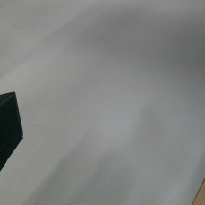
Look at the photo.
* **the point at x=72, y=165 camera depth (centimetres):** 13
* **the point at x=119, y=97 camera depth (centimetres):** 17
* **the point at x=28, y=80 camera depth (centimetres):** 17
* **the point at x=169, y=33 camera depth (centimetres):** 22
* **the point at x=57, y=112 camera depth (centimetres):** 16
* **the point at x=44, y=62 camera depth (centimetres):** 19
